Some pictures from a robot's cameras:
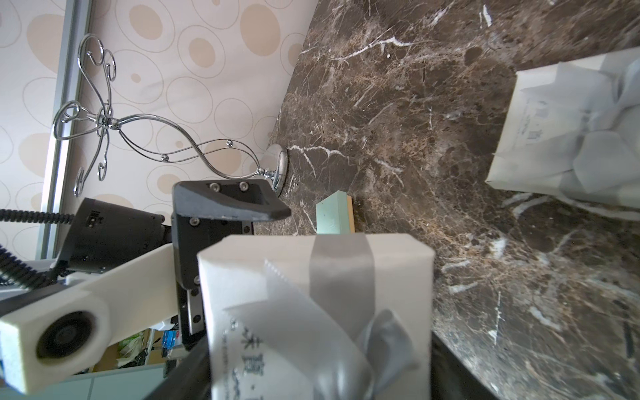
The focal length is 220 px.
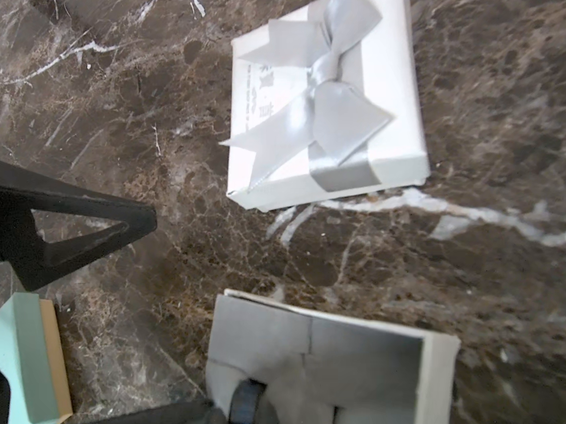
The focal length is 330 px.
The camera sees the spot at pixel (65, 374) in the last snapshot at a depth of 19.2cm.
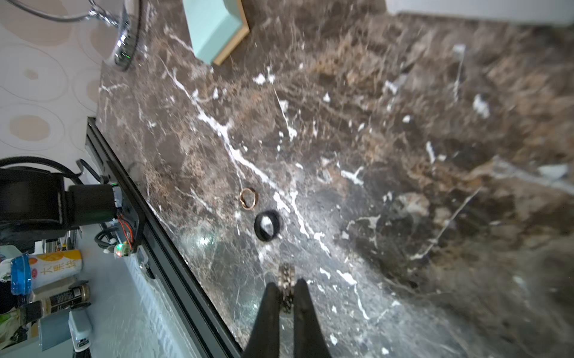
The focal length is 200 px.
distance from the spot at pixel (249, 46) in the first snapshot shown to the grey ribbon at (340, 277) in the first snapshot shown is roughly 67.9cm
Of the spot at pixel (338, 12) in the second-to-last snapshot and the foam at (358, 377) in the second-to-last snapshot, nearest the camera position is the foam at (358, 377) in the second-to-last snapshot.
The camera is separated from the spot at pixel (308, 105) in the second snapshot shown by 12.7cm.
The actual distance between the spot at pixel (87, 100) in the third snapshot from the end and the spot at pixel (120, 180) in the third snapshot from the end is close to 17.5cm.
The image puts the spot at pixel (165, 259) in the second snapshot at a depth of 18.6cm.
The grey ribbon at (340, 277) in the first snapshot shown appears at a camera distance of 6.3cm.
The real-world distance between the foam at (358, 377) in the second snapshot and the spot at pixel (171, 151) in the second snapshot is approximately 16.6cm.
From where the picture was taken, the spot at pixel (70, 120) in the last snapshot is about 49.6cm away.
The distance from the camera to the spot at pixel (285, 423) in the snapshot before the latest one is 9.7cm.
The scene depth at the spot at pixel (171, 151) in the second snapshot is 20.9cm.
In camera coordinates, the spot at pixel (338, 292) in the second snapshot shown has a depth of 14.3cm.
